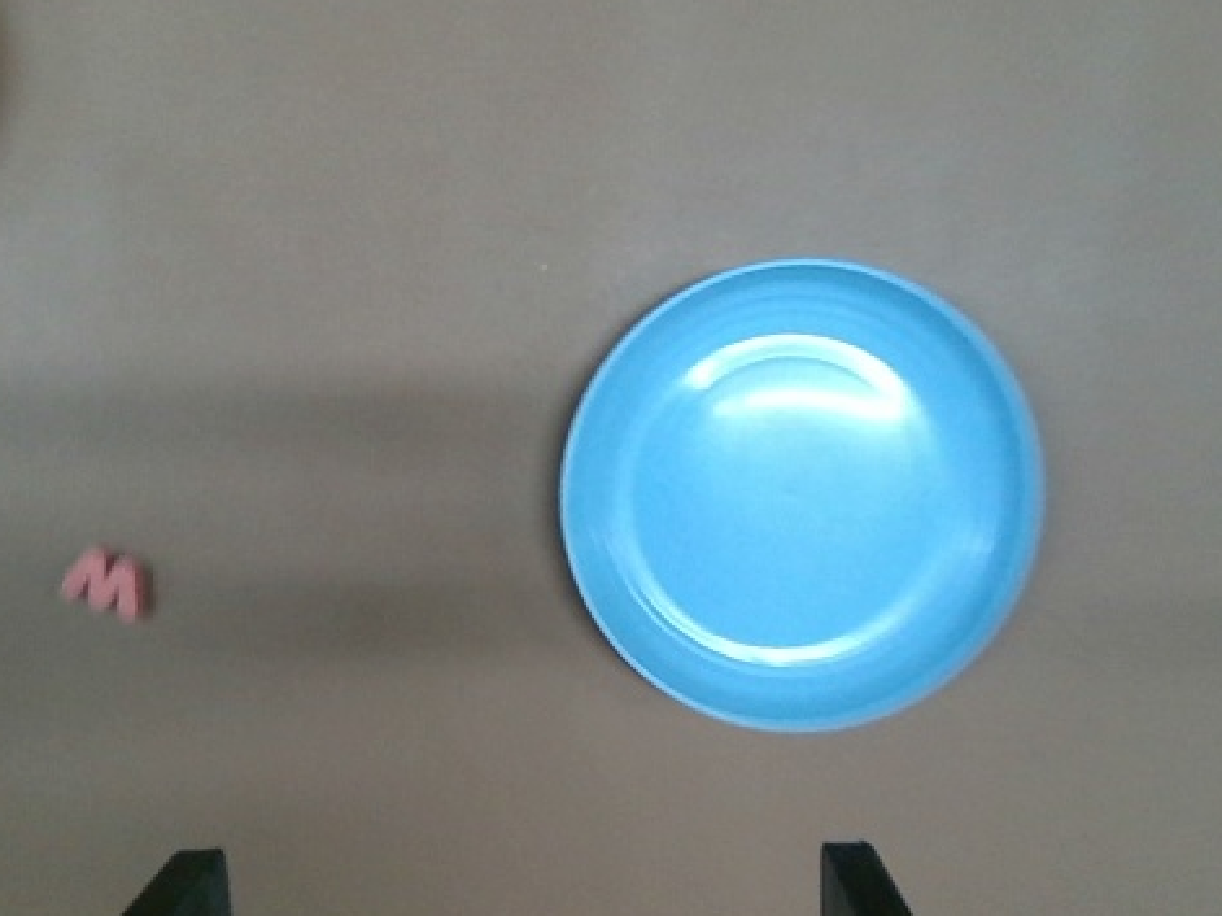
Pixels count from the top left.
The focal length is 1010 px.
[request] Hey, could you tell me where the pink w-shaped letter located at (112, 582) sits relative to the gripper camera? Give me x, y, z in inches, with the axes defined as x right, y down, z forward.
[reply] (-8.5, 1.6, 17.6)
